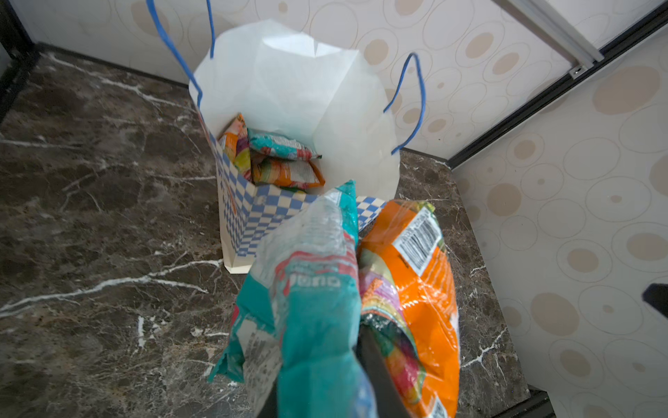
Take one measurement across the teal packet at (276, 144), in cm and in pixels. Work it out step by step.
True size ≈ 12.6 cm
Opposite edges: (249, 139), (316, 153)
Apparent size = sqrt((316 - 249)^2 + (153 - 139)^2) = 68 px
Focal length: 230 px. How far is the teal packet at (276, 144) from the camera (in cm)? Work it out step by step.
Depth = focal length * true size / apparent size = 230 * 12.6 / 68 = 42.6 cm
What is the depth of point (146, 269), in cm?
36.6
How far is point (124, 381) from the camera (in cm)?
30.8
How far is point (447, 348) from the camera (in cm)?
9.9
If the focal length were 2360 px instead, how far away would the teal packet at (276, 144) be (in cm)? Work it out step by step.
Depth = focal length * true size / apparent size = 2360 * 12.6 / 68 = 437.3 cm
